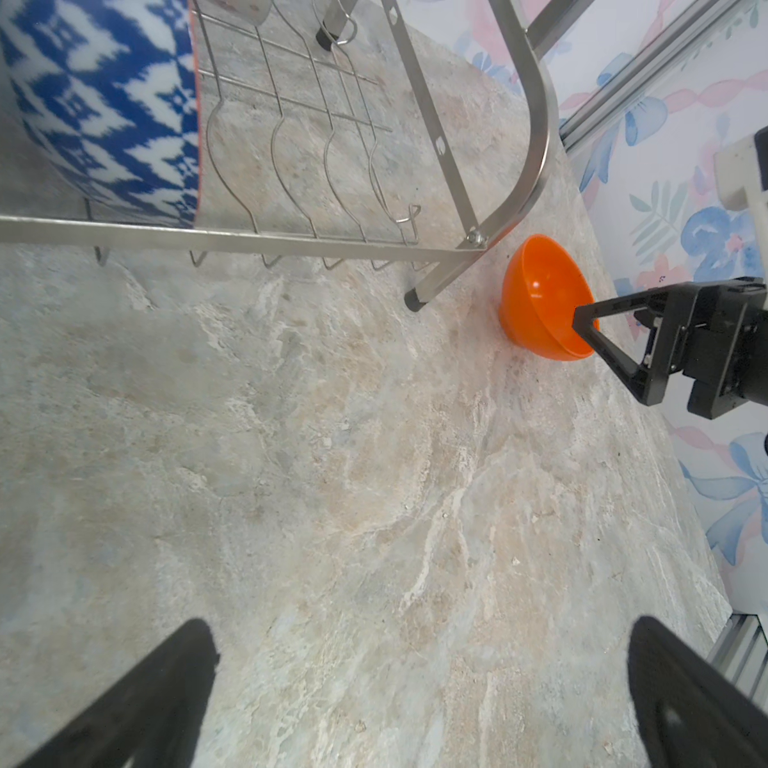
- Tell me the horizontal and vertical moves to align the end effector with the blue-and-white bowl at (96, 57).
A: left: 8.3 cm, up: 11.0 cm B: right: 8.3 cm, down: 11.0 cm C: right: 8.3 cm, up: 11.0 cm D: left: 8.3 cm, down: 11.0 cm
- A: left: 8.3 cm, up: 11.0 cm
- What's the remaining forward stroke to the blue-and-white bowl at (96, 57)?
A: 15.3 cm B: 7.1 cm
- B: 7.1 cm
